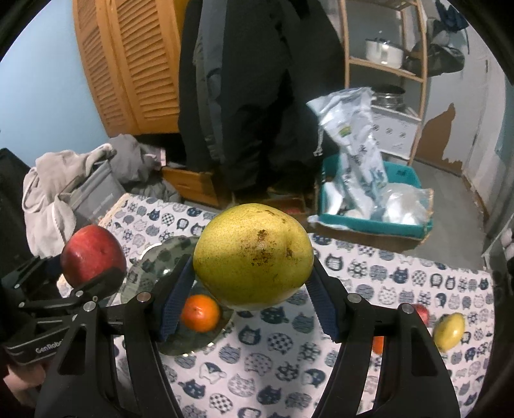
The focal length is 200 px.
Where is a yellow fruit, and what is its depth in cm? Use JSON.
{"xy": [252, 257], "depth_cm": 8.2}
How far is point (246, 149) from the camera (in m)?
0.539
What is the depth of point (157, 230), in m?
0.475
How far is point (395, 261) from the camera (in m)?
0.310
